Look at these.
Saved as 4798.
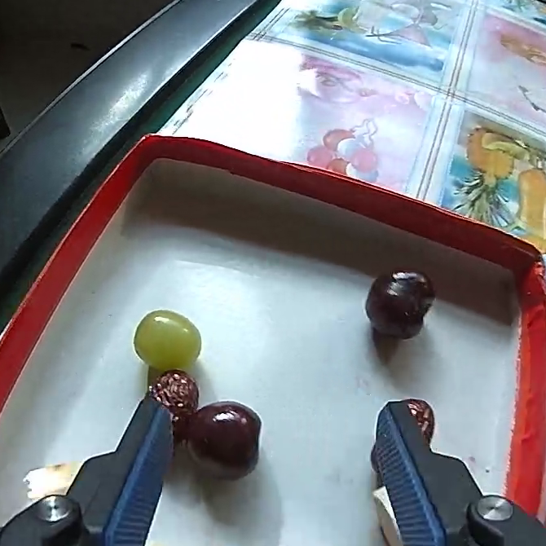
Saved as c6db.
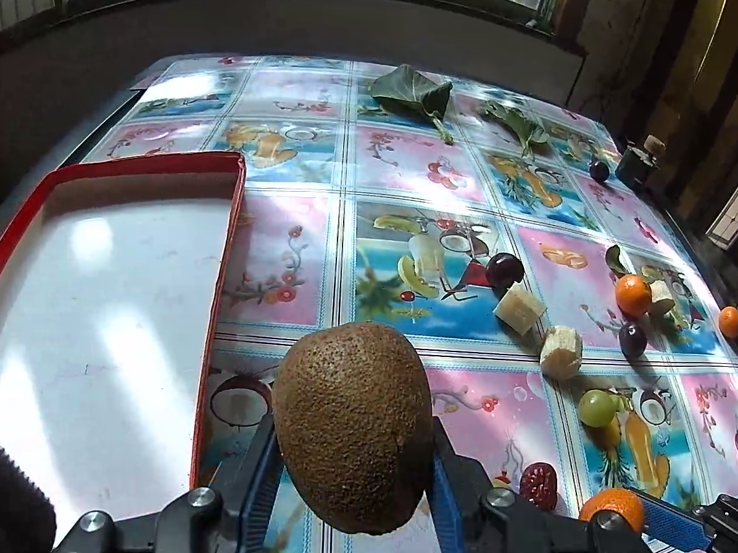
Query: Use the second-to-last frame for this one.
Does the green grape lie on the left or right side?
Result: left
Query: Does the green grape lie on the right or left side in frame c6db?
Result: right
